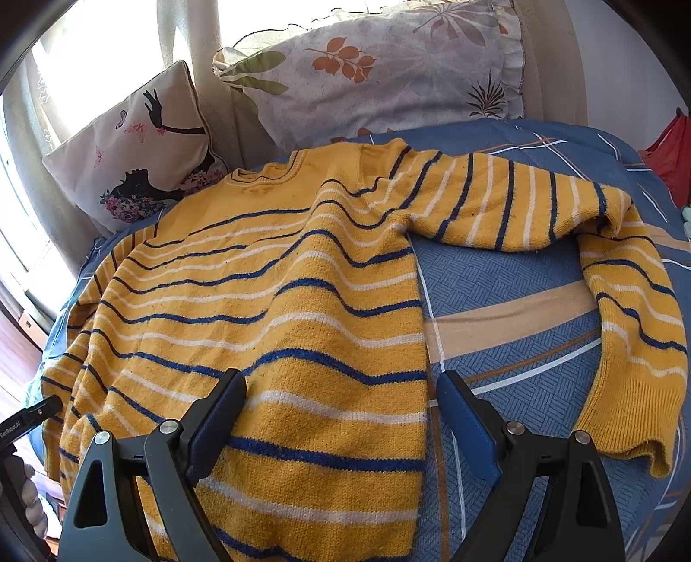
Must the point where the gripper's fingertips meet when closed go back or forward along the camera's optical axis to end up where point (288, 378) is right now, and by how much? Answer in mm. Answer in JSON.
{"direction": "back", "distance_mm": 29}

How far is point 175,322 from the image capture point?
182 millimetres

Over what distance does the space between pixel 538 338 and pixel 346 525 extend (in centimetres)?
12.4

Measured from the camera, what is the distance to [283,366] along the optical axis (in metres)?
0.103

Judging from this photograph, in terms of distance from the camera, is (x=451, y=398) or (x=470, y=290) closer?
(x=451, y=398)

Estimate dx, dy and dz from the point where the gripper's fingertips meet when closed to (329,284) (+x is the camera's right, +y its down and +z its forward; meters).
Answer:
(-0.007, -0.043, 0.006)

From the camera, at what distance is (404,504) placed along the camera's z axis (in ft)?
0.244

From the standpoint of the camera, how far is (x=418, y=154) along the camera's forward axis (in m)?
0.243

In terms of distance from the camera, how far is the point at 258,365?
11.5 cm

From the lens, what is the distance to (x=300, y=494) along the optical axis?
72 millimetres

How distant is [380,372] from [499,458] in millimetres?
69

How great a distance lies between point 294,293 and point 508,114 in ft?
1.622

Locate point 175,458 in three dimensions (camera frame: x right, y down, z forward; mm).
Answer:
(-48, 46, 55)

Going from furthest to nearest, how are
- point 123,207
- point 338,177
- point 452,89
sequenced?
point 123,207
point 452,89
point 338,177

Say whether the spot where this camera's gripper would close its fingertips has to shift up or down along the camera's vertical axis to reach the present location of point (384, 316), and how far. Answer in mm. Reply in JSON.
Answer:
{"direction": "up", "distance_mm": 26}

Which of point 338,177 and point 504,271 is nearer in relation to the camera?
point 504,271

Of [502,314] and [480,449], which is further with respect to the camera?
[502,314]

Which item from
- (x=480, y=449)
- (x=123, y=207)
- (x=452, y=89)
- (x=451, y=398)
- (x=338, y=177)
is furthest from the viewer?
(x=123, y=207)

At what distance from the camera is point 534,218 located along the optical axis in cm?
14.3

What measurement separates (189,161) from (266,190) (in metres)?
0.204

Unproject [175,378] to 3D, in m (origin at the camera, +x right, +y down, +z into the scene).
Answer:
(-0.111, 0.054, 0.146)

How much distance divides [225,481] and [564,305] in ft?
0.624

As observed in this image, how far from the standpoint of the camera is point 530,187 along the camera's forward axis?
0.165m

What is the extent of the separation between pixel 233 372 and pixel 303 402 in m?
0.033

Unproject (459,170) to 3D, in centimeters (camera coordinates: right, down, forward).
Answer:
(11.0, -11.7, 20.7)

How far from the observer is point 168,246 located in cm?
28.9

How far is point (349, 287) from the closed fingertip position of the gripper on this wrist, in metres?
0.046
